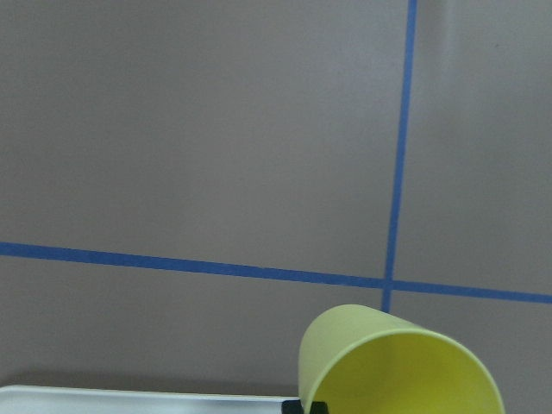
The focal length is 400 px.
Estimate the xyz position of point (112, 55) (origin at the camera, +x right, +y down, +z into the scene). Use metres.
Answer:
(-0.138, -0.130, 0.338)

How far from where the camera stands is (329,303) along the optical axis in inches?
15.12

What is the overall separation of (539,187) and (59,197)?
509 mm

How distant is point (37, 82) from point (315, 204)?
0.257 m

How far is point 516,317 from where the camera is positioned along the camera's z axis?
0.451 m

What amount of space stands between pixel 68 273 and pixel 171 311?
0.086m

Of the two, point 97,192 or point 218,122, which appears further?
point 218,122

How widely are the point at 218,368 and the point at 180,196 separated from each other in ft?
0.502

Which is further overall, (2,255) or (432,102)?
(432,102)

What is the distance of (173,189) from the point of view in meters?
0.346

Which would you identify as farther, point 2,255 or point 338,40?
point 338,40

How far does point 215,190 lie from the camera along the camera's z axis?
35.7 cm

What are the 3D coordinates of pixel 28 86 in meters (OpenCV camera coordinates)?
(-0.197, -0.097, 0.317)

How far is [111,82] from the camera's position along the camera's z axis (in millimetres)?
336

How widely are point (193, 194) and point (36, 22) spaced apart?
18.6 centimetres

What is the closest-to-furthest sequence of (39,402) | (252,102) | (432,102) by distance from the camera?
(39,402)
(252,102)
(432,102)

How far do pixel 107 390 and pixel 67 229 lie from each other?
13.0 centimetres

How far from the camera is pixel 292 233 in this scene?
0.377 m

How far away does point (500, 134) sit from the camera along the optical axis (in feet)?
1.514

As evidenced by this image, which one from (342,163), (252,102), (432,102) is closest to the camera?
(252,102)

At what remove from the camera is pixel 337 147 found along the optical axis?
39.7 centimetres

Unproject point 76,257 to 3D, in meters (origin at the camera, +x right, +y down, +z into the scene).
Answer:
(-0.160, 0.038, 0.320)

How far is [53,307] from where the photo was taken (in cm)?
31.2
